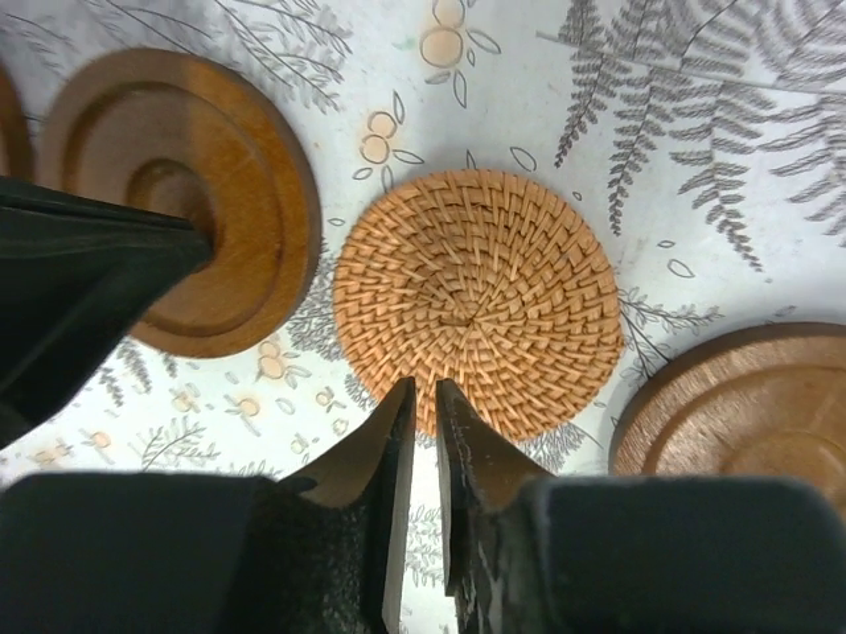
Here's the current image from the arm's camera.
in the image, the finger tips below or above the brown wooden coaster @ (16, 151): Below.
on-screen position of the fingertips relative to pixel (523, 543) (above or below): Above.
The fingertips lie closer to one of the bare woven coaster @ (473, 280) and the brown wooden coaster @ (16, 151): the bare woven coaster.
